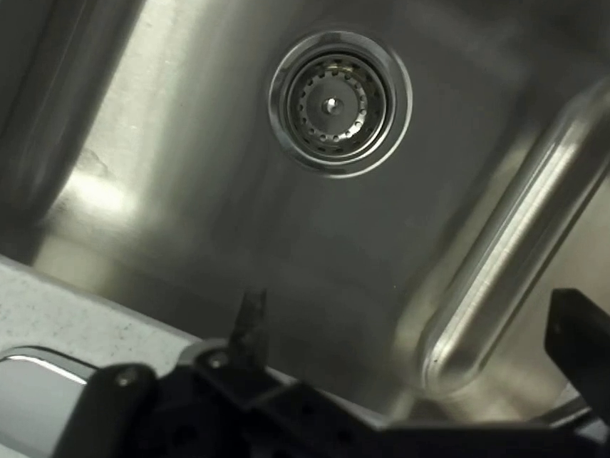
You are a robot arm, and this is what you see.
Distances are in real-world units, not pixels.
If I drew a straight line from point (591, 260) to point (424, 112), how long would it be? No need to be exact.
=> Roughly 0.17 meters.
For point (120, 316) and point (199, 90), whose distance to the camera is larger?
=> Point (199, 90).
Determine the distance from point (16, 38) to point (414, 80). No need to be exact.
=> Roughly 0.28 meters.
